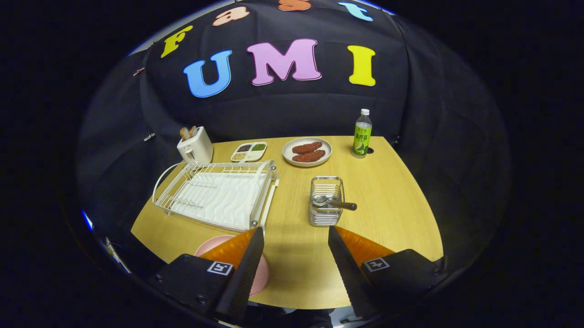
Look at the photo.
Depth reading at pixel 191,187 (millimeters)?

about 492 millimeters

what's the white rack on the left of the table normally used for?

drying dishes

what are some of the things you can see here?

dish rack, bottle, plates, wire basket, colourful letters

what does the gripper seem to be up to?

it looks like it's about to handle the kitchen things on the table, but nothing is clearly being held yet.

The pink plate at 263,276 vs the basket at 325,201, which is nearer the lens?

the pink plate

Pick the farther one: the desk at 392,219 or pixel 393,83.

pixel 393,83

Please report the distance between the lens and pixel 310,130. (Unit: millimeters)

about 802 millimeters

